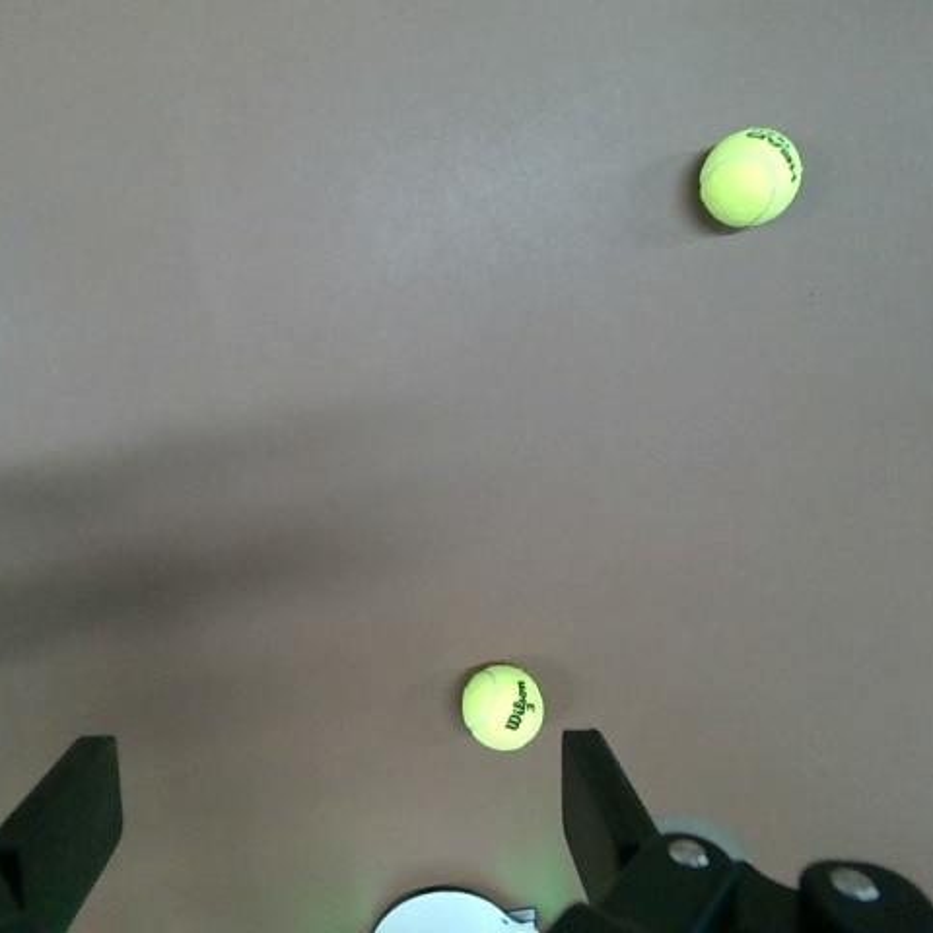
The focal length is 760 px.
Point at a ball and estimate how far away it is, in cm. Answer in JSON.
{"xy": [751, 173], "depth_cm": 52.2}
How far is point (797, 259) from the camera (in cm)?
58.6
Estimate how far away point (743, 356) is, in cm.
60.3
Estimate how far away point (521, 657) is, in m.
0.66
